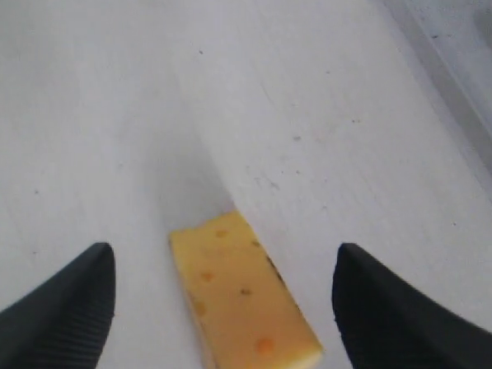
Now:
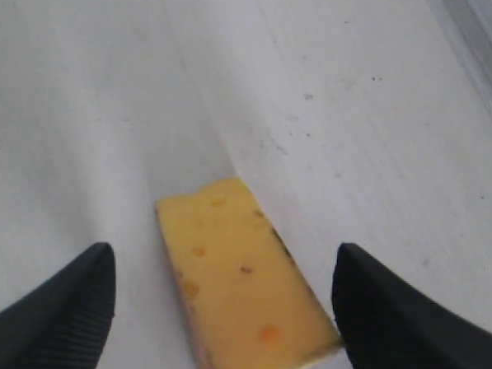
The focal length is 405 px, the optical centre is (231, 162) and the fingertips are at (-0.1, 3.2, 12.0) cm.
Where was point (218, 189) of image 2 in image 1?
[221, 222]
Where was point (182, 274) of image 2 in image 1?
[192, 296]
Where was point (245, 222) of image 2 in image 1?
[244, 251]
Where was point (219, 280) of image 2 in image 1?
[221, 298]
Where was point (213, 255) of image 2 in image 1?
[218, 280]
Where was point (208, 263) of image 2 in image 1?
[214, 287]
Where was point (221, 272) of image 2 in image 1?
[223, 292]
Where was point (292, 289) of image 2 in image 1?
[283, 307]
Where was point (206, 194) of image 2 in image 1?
[211, 227]
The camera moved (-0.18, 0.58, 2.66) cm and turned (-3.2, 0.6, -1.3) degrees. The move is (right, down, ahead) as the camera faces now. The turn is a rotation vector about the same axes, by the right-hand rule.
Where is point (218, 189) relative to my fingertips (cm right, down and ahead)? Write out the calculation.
Match in image 1: (221, 222)
Lens distortion: small
With the camera's turn undone = (221, 222) rotated by (3.2, -0.6, 1.3) degrees = (216, 199)
Disparity in y = 199 − 189 = 10 px
Pixels from centre = 199 − 162 = 37 px
Depth = (focal length × move down − pixels from centre × move ahead) ÷ disparity = (405 × 0.58 − 37 × 2.66) ÷ 10 = (234.9 − 98.42) ÷ 10 = 136.48 ÷ 10 = 13.6 cm
Right of the camera = (x − centre x) × depth ÷ focal length = (218 − 231) × 13.6 ÷ 405 = -0.4 cm
Down from the camera = (y − centre y) × depth ÷ focal length = (189 − 162) × 13.6 ÷ 405 = 0.9 cm
Offset = (right, down, depth) − fingertips = (-0.4, 0.9, 13.6) − (-0.1, 3.2, 12.0) = (-0.3, -2.3, 1.6) cm
Would closing now pinch that exact spot? no
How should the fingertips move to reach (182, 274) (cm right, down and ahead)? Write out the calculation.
Match in image 1: (192, 296)
Lens distortion: small
With the camera's turn undone = (192, 296) rotated by (3.2, -0.6, 1.3) degrees = (186, 271)
Disparity in x = 186 − 182 = 4 px, too small to triangulate
Depth by eye ≈ 10.9 cm
Right of the camera = (x − centre x) × depth ÷ focal length = (182 − 231) × 10.9 ÷ 405 = -1.3 cm
Down from the camera = (y − centre y) × depth ÷ focal length = (274 − 162) × 10.9 ÷ 405 = 3.0 cm
Offset = (right, down, depth) − fingertips = (-1.3, 3.0, 10.9) − (-0.1, 3.2, 12.0) = (-1.2, -0.2, -1.1) cm
Would closing now pinch that exact spot? yes
